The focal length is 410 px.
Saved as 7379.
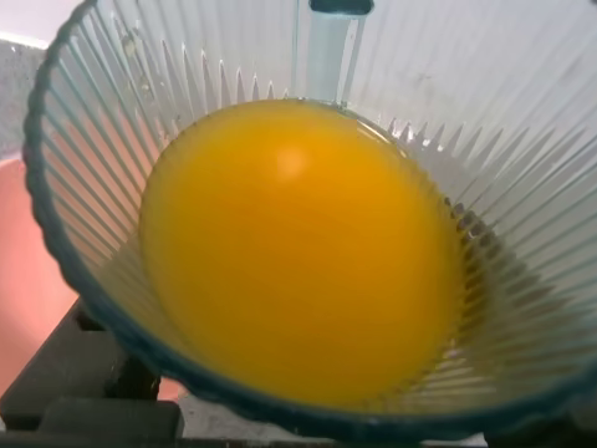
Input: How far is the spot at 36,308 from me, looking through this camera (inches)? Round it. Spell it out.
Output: Nine inches.
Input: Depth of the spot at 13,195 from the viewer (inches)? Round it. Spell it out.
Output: Eight inches.
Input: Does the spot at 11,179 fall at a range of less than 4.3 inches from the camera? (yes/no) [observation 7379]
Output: No.
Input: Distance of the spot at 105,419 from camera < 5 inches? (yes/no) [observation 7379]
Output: Yes.
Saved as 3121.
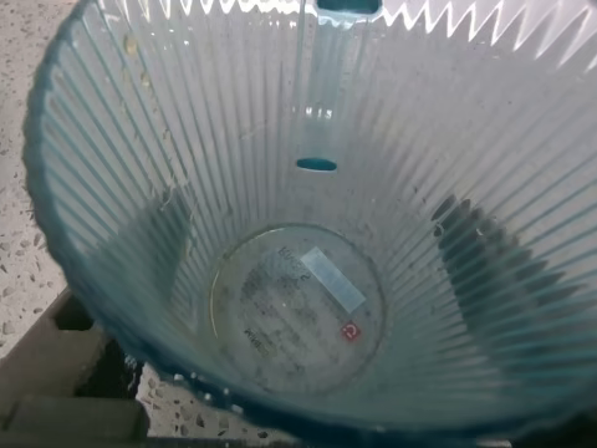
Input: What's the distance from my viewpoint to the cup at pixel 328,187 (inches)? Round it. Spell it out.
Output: Six inches.
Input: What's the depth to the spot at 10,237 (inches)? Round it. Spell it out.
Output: Six inches.
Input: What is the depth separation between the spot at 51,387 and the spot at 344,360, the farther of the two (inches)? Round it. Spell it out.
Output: Three inches.
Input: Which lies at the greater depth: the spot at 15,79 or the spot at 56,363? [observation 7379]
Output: The spot at 15,79.
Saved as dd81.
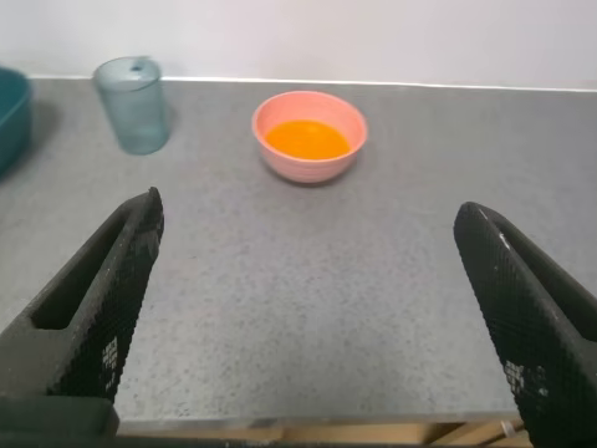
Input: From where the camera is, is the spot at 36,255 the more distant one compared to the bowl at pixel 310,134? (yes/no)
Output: No.
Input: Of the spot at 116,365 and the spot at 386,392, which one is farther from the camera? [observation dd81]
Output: The spot at 386,392.
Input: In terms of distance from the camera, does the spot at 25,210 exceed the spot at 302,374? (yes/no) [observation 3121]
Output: Yes.
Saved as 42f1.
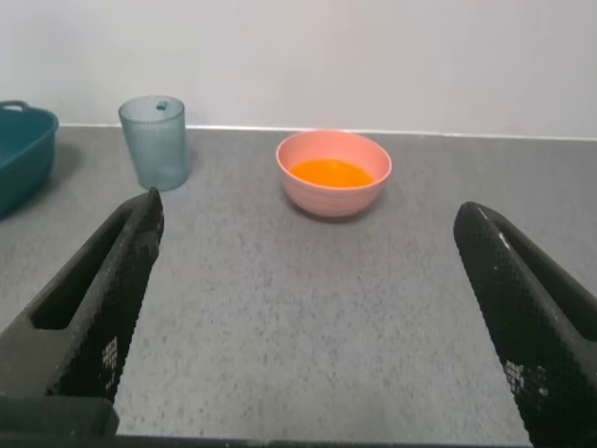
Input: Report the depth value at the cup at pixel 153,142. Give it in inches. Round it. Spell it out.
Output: Twenty inches.
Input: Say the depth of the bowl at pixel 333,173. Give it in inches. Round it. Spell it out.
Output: Twenty-three inches.
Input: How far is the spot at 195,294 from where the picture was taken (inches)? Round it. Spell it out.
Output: Seventeen inches.
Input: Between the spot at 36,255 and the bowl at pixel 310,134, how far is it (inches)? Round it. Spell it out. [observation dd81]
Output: Fifteen inches.
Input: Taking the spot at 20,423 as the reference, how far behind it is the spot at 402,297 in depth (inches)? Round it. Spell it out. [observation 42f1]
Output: Fifteen inches.
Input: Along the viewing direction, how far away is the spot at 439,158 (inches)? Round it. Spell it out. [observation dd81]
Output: Twenty-four inches.
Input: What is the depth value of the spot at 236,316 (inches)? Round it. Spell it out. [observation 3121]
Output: Six inches.
